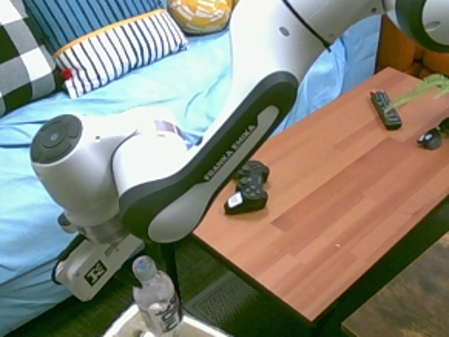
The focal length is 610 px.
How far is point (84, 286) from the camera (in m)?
0.827
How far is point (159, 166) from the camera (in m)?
0.697
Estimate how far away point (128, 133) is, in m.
0.730
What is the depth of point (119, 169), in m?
0.722
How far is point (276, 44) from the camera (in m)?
0.661
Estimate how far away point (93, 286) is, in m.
0.844
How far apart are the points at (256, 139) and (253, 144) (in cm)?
0.7
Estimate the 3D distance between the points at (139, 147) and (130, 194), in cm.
6.0
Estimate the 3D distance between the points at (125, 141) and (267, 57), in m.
0.206
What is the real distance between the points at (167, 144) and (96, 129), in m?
0.083
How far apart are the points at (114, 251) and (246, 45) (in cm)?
37.1
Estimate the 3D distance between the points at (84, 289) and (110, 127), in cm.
25.0
